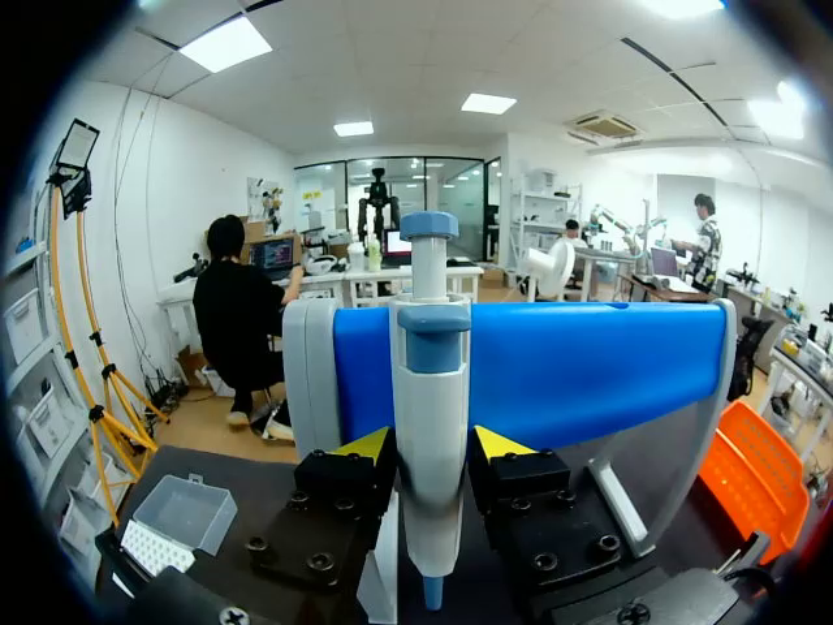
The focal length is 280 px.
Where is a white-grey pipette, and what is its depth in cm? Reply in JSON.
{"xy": [431, 392], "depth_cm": 7.6}
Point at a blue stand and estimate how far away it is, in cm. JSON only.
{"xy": [572, 371], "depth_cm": 10.9}
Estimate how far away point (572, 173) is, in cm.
391.1
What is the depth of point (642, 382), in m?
0.113
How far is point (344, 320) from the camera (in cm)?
10.2
